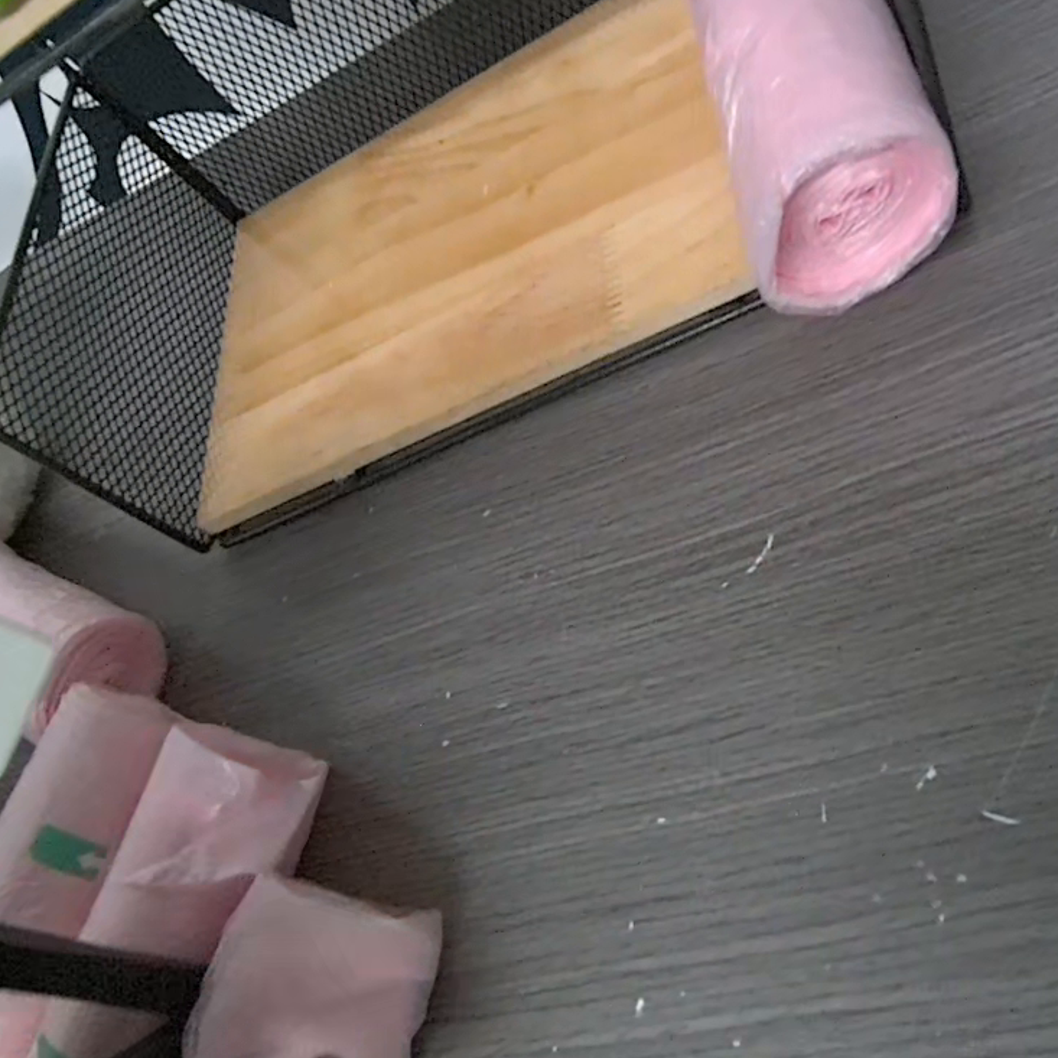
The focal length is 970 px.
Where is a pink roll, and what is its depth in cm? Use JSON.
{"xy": [834, 137], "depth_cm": 22.6}
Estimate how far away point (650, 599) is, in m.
0.27
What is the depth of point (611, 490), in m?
0.29
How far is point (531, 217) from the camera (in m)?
0.34
